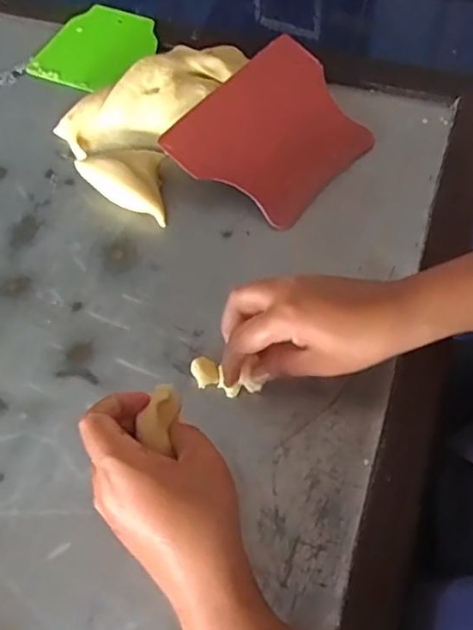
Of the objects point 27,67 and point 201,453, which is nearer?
point 201,453

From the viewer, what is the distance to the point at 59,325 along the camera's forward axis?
487mm

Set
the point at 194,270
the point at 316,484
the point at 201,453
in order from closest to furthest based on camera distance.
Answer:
the point at 201,453 → the point at 316,484 → the point at 194,270

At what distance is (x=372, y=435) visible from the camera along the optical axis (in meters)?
0.418

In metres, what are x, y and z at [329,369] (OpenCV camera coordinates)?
(0.065, 0.037, 0.397)

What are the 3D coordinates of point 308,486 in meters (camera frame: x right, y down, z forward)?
(0.052, 0.122, 0.417)

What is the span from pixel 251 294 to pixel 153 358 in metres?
0.111

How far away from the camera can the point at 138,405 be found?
0.384 meters

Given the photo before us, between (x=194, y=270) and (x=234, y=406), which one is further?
(x=194, y=270)

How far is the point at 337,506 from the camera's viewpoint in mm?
406

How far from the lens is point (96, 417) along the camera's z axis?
0.354 metres

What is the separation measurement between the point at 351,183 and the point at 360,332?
18.1 centimetres

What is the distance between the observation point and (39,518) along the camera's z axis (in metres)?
0.422

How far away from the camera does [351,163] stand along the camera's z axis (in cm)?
52.2

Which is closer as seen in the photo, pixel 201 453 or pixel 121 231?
pixel 201 453

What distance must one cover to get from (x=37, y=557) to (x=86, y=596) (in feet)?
0.140

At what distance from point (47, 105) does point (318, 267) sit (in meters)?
0.323

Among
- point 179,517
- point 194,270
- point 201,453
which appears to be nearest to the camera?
point 179,517

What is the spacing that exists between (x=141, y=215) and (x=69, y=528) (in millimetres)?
261

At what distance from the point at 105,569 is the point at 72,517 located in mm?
42

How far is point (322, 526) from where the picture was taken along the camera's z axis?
40.2 centimetres

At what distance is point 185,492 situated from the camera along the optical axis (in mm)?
344

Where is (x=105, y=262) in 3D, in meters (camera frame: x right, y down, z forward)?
(-0.111, -0.046, 0.510)
